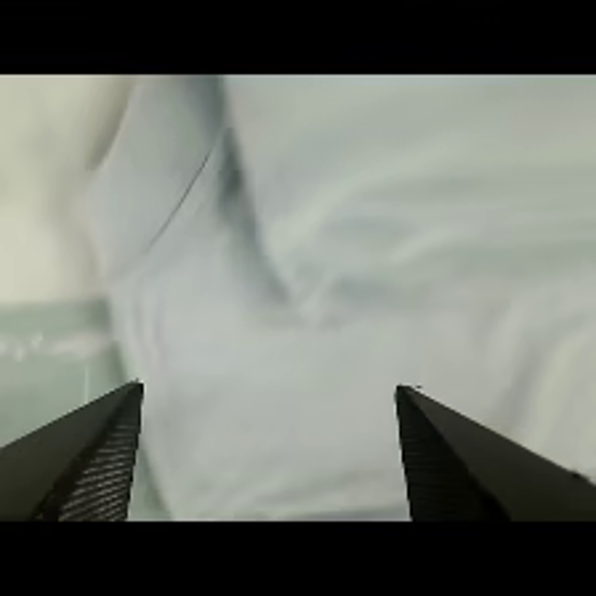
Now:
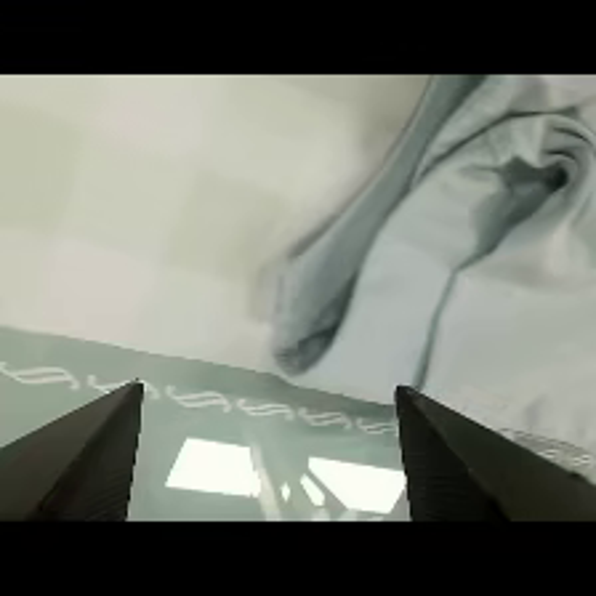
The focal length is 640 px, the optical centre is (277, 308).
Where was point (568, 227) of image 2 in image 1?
out of view
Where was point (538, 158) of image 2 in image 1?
out of view
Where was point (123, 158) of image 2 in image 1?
out of view
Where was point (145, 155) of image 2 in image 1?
out of view
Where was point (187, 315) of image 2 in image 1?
[15, 237]
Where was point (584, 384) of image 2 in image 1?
out of view
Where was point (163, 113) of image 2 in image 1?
out of view
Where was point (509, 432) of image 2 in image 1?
[588, 287]
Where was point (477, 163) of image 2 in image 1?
out of view
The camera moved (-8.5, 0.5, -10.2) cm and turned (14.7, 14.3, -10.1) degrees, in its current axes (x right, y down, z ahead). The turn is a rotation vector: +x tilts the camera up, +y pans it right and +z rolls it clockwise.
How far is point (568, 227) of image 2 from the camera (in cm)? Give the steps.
Same point in image 1: out of view, so can't triangulate
Depth: about 32.0 cm
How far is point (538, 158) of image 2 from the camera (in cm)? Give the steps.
Same point in image 1: out of view, so can't triangulate
Depth: about 29.3 cm
